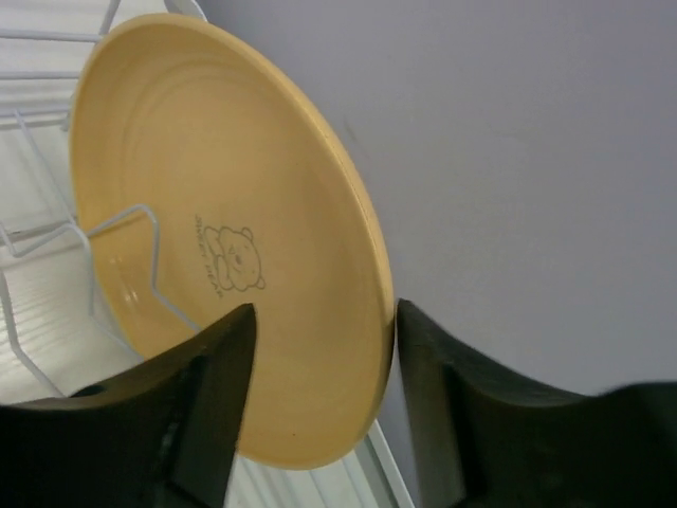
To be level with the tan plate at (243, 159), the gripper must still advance 0.06 meters.
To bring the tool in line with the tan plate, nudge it left.
